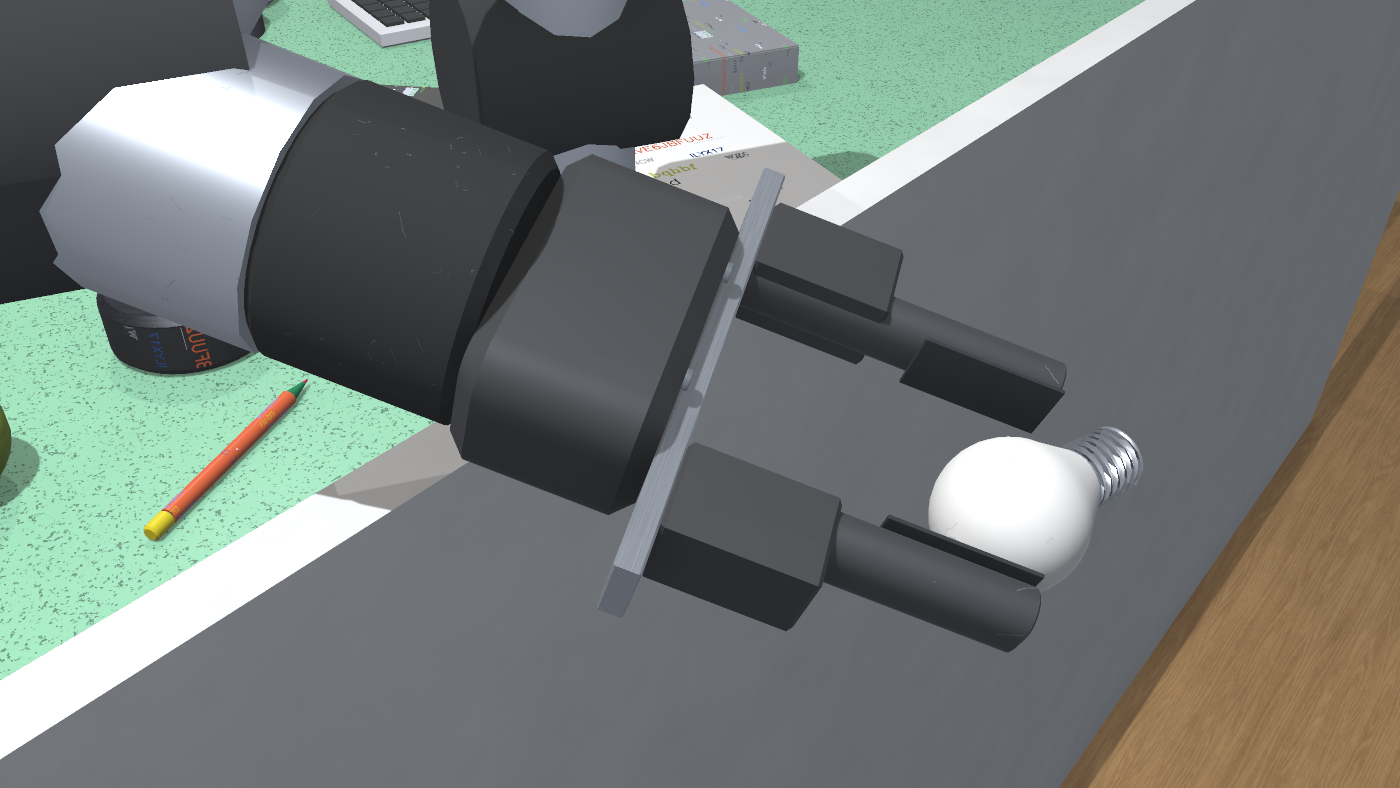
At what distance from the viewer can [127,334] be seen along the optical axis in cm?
61.0

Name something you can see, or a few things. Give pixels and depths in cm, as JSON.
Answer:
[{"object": "bulb", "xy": [1033, 497], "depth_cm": 26.1}]

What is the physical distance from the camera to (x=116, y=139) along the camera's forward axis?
0.245 m

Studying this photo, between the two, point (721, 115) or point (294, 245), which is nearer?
point (294, 245)

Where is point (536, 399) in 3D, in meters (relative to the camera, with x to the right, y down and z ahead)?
(-0.033, 0.001, 0.246)

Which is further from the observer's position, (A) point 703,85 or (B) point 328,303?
(A) point 703,85

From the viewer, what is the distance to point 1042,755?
1.126 m

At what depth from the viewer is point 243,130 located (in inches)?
9.73

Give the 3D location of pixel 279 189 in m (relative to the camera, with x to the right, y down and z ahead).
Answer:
(-0.085, -0.041, 0.246)

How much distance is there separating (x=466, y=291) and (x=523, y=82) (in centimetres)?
28.0

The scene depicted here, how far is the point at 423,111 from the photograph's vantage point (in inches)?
10.41

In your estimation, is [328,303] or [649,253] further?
[649,253]

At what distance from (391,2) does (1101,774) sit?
1.044m

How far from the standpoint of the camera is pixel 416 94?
0.887 metres

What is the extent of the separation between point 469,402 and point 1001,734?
2.637ft

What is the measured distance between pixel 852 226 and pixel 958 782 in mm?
597

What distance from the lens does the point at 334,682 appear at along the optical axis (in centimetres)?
31.0

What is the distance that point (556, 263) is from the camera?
0.263 metres
